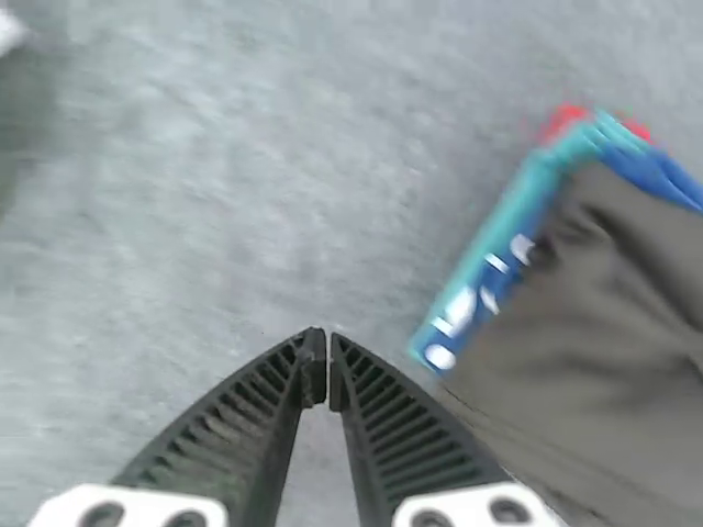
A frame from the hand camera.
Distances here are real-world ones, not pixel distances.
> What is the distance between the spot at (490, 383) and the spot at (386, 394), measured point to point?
0.156 m
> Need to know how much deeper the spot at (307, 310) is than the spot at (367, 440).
0.187 m
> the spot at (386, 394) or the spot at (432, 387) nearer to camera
the spot at (386, 394)
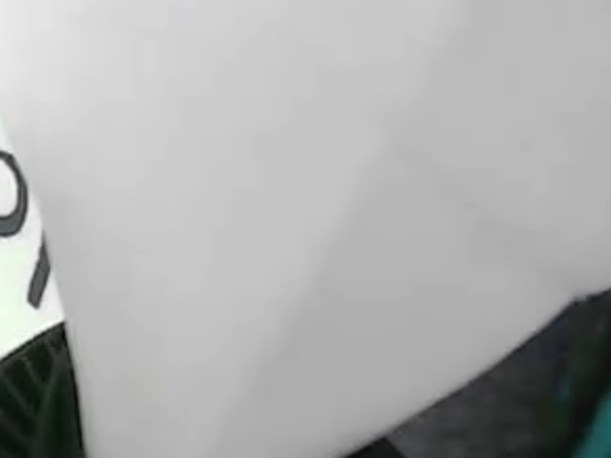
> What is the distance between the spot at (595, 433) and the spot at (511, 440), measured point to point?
0.021 m
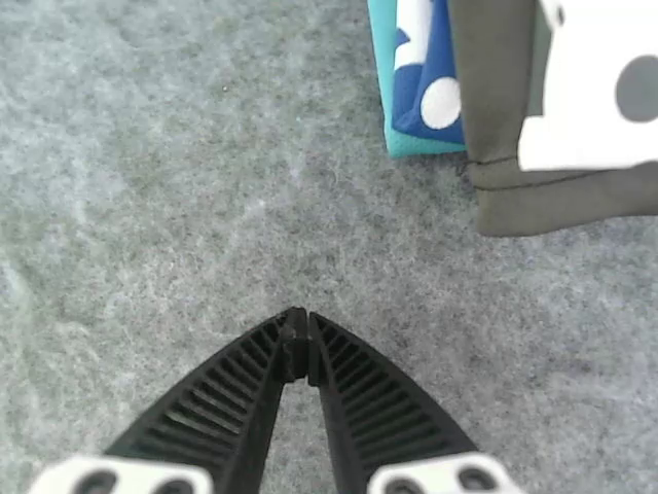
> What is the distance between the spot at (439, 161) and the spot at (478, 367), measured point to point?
0.058 m
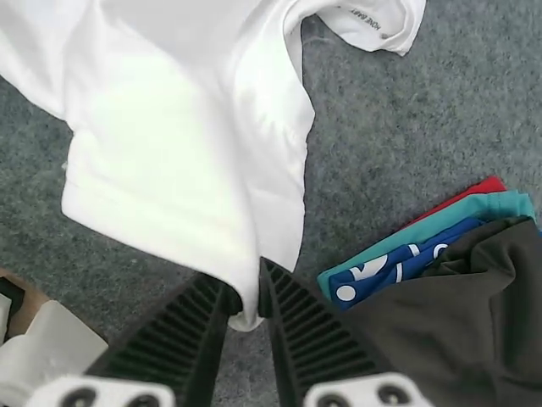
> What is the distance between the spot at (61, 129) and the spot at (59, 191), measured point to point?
0.032 m
